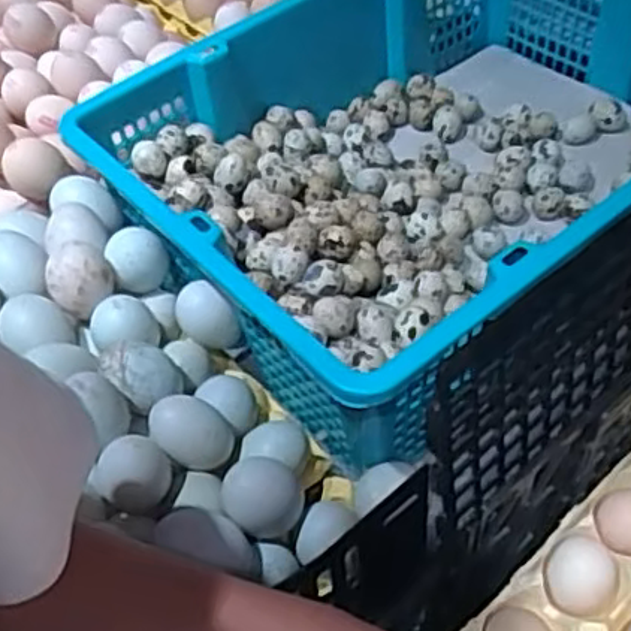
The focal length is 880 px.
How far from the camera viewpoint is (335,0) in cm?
75.1

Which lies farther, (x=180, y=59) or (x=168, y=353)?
(x=180, y=59)

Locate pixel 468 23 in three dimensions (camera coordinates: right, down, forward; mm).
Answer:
(149, -285, 873)

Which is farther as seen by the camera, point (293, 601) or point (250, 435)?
point (250, 435)

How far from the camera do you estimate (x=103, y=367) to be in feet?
1.78

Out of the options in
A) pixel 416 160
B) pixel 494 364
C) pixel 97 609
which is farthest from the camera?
pixel 416 160

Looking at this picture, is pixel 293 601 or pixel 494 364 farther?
pixel 494 364

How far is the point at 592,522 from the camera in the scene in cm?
48.9

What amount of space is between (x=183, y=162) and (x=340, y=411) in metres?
0.25

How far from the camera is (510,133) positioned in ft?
2.50

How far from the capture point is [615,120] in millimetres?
766

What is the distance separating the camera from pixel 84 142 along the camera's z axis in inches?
24.62

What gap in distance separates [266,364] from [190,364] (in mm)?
54

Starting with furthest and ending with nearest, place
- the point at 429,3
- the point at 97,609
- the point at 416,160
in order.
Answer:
the point at 429,3 → the point at 416,160 → the point at 97,609

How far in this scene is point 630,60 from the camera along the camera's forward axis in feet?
2.60

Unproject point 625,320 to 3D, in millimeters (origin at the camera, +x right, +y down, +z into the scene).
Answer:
(228, 5, 654)

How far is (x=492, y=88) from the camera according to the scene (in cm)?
86.6

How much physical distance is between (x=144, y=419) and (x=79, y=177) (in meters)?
0.22

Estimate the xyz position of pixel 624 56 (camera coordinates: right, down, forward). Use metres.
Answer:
(0.273, -0.229, 0.794)

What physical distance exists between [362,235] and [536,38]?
1.143ft

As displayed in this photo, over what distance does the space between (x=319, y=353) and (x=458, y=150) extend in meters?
0.35

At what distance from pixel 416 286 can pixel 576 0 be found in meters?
0.37

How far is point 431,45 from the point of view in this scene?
2.845 feet
